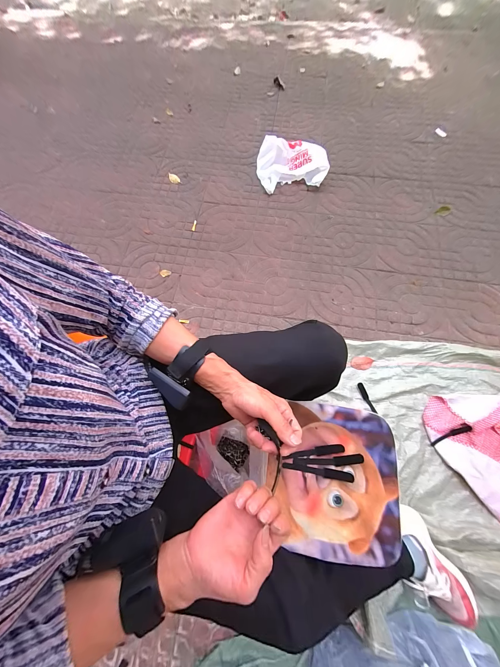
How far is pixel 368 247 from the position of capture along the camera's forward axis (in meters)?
0.924

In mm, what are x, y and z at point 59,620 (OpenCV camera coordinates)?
(-173, 261, 216)

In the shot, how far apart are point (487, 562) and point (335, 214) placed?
1163mm

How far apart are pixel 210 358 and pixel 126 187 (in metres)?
1.148

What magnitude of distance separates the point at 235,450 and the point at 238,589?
0.459 m

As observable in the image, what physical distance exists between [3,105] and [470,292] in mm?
2468

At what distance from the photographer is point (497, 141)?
103.5 cm

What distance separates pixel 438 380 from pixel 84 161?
179.1 centimetres

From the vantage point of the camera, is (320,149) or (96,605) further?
(320,149)

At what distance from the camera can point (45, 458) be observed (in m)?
0.172

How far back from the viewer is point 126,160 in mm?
1136

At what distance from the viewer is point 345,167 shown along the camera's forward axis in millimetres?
1074

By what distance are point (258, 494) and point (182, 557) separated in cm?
9.7

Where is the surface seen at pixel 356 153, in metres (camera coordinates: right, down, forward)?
(0.515, -0.869, 1.093)

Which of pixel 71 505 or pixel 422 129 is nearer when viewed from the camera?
pixel 71 505

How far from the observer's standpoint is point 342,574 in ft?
1.440

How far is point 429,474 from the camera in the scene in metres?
0.658

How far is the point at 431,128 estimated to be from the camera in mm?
1148

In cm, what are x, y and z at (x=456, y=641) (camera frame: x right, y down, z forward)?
(45.3, 67.2, 50.2)

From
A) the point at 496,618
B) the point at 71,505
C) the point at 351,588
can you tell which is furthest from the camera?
the point at 496,618

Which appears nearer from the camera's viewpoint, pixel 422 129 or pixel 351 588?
pixel 351 588

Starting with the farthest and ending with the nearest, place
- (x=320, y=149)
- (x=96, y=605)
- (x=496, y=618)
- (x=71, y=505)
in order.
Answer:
(x=320, y=149) > (x=496, y=618) > (x=96, y=605) > (x=71, y=505)

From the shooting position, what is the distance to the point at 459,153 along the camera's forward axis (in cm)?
106.6
